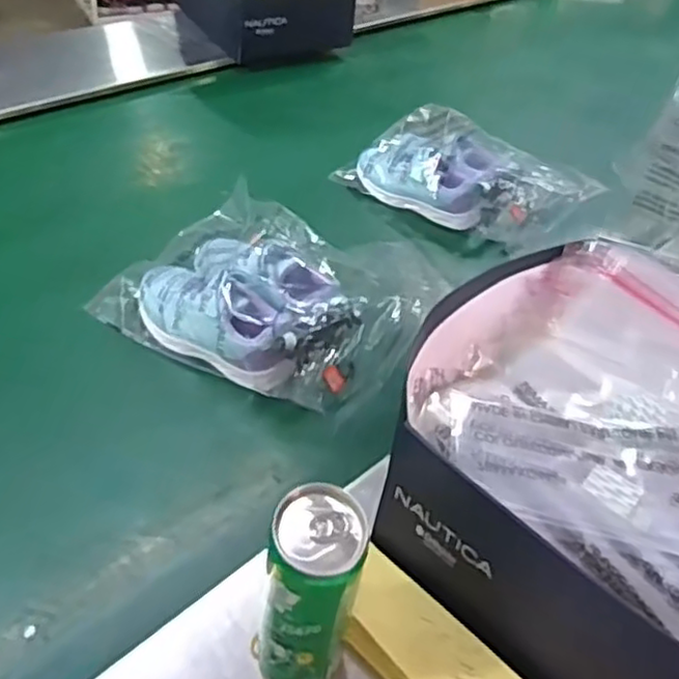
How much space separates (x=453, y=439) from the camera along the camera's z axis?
1.886 feet

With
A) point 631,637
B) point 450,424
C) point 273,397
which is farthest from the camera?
point 273,397

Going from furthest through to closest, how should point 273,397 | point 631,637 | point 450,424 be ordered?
point 273,397 > point 450,424 > point 631,637

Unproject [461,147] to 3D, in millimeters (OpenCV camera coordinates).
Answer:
(171, -276, 934)

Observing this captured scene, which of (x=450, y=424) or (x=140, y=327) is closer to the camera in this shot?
(x=450, y=424)

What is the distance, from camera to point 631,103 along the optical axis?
3.800ft

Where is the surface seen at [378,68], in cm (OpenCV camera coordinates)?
(7.3, -51.4, 121.8)

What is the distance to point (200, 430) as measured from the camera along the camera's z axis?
2.178 ft

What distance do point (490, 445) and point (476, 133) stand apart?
525 mm

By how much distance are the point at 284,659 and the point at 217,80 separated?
0.942 m

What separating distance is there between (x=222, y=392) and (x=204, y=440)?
0.052 metres

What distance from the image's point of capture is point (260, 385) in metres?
0.691

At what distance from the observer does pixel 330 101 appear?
112.5 centimetres

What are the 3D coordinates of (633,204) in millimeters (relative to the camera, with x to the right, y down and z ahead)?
(326, -158, 757)

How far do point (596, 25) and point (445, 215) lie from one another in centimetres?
123.5

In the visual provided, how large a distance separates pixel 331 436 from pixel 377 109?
644 mm

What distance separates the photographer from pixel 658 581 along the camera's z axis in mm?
532

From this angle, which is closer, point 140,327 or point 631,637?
point 631,637

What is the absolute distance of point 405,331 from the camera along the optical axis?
633mm

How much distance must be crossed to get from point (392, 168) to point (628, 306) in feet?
1.252

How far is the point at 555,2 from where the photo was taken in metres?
1.742

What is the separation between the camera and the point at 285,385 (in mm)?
684
